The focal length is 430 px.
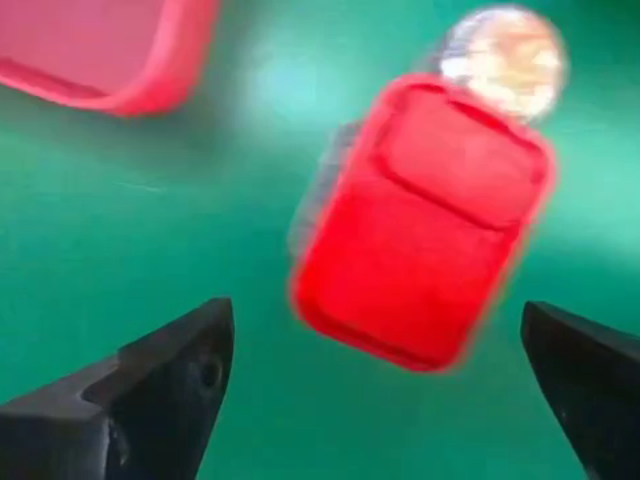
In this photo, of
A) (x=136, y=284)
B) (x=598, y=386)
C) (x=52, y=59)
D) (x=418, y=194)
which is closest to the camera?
(x=598, y=386)

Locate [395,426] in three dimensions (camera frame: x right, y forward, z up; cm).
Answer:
(4.2, 23.5, -10.2)

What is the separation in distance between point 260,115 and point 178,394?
0.432ft

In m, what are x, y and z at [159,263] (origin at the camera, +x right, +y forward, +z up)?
(-0.071, 0.198, -0.010)

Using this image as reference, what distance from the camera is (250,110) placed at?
0.599ft

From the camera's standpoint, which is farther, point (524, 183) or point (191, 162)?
point (191, 162)

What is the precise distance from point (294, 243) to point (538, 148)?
0.380 ft

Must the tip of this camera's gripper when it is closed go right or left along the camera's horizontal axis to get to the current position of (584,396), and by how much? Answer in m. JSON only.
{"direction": "right", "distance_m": 0.035}

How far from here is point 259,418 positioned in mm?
220

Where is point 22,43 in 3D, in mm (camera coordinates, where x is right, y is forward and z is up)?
(-108, 163, 71)

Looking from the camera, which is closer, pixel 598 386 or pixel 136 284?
pixel 598 386

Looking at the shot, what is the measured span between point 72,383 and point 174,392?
0.053 ft

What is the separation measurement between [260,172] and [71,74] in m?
0.078

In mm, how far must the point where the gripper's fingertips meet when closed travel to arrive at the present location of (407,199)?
30

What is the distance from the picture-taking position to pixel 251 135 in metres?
0.186

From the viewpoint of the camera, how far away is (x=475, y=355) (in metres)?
0.231

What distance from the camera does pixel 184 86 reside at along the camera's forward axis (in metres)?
0.175

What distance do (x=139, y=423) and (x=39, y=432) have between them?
2.0 cm

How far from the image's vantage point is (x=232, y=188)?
0.637ft

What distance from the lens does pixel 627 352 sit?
0.235 feet

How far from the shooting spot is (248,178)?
0.634ft

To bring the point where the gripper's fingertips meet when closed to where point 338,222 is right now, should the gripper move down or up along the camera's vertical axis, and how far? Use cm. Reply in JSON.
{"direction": "up", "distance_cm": 2.4}

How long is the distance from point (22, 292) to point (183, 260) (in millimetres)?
69

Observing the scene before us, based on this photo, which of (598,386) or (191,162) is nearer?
(598,386)

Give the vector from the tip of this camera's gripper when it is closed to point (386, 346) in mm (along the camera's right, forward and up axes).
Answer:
(1, 8, -9)

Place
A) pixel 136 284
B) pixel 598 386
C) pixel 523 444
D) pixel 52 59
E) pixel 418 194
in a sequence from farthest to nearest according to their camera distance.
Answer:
pixel 523 444, pixel 136 284, pixel 52 59, pixel 418 194, pixel 598 386

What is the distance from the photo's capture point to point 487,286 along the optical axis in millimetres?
116
